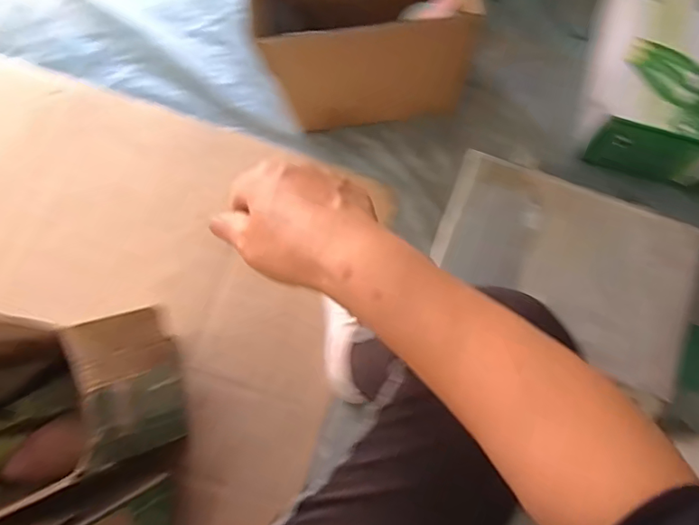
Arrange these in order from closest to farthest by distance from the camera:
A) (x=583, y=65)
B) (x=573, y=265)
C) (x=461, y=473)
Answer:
1. (x=461, y=473)
2. (x=573, y=265)
3. (x=583, y=65)

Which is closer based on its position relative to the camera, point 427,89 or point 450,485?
point 450,485

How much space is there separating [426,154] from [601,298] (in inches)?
13.14

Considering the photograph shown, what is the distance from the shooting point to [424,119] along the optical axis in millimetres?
780

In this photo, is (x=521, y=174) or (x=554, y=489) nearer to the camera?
(x=554, y=489)

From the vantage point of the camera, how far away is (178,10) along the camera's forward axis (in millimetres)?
904

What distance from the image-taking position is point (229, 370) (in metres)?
0.761

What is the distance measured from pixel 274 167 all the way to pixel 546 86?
62.4cm

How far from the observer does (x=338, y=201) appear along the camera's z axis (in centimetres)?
29.2

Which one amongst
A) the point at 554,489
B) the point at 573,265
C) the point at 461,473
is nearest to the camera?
the point at 554,489

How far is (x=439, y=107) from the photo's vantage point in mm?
740

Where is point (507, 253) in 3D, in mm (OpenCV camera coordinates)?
(209, -13, 661)

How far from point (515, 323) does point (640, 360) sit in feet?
1.570

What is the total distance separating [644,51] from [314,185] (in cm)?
61.5

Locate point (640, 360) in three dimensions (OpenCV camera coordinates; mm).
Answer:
(363, 121, 618)

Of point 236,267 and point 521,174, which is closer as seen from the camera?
point 521,174

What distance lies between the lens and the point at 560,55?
78.7cm

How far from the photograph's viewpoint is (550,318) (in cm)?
37.6

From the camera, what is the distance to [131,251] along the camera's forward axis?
2.751ft

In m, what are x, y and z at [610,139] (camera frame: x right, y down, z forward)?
(0.365, -0.171, 0.673)

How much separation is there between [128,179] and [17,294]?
0.731 feet

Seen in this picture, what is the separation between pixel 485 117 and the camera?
2.521 ft

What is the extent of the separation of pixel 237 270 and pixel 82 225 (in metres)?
0.267
